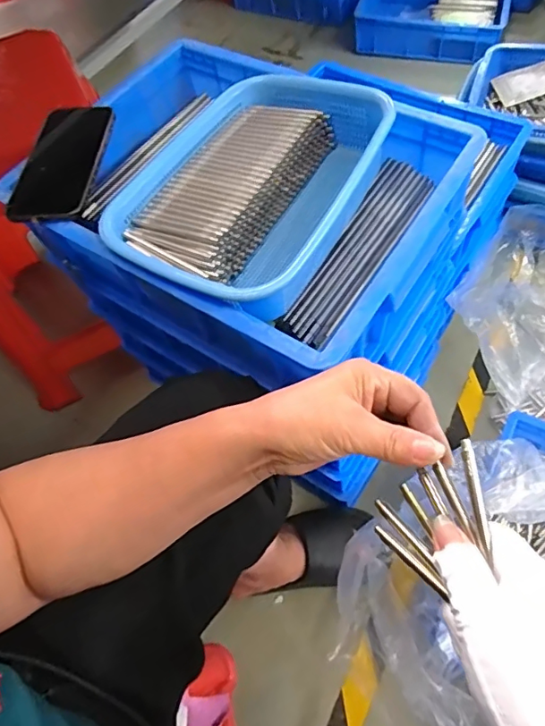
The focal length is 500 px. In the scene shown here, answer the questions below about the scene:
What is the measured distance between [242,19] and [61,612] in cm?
170.1

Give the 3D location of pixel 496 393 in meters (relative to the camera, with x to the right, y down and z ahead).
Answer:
(0.390, 0.052, 0.855)

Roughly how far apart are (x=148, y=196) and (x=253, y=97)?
18.3 cm

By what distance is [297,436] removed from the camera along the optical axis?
30.6cm

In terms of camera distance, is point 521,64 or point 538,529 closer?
point 538,529

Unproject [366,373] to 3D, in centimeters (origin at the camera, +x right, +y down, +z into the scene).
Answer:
(6.0, 0.6, 31.8)

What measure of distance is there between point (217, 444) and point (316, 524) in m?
0.476

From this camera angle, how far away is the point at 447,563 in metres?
0.283

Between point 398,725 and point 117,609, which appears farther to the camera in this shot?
point 398,725

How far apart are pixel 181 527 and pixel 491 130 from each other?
30.16 inches

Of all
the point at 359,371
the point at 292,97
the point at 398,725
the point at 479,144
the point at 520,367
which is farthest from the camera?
the point at 520,367

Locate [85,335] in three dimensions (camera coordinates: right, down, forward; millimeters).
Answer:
(-306, -48, 852)

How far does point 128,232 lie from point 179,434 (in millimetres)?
222

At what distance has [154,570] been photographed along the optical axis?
394 mm

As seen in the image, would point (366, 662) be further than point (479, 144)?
Yes

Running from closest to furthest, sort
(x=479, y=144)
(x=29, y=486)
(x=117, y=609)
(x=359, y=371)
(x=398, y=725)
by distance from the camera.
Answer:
(x=359, y=371) → (x=29, y=486) → (x=117, y=609) → (x=479, y=144) → (x=398, y=725)

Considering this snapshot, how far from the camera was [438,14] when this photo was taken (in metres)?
1.310

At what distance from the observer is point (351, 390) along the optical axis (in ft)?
1.038

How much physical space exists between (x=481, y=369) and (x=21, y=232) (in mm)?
937

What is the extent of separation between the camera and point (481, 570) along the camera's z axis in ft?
0.896

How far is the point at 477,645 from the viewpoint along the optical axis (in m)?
0.250

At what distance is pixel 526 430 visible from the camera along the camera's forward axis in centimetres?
71.5

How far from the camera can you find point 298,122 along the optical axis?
51.8 cm
